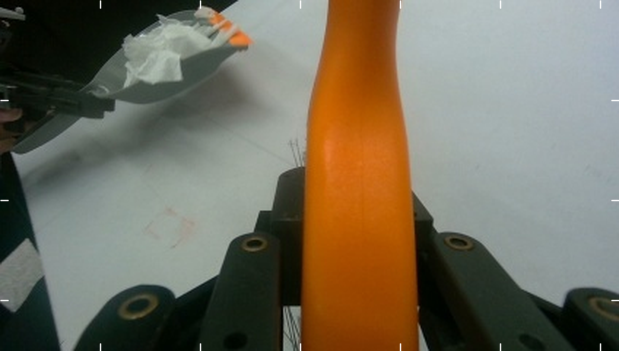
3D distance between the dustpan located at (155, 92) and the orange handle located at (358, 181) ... 28 cm
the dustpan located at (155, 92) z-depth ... 29 cm
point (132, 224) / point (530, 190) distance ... 29 cm
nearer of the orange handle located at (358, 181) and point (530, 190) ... The orange handle located at (358, 181)
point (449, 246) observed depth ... 7 cm
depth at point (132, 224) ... 27 cm
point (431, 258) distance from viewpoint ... 7 cm
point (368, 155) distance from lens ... 7 cm
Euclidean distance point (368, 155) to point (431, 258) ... 3 cm
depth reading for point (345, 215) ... 7 cm
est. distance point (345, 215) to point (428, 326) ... 3 cm
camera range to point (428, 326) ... 7 cm
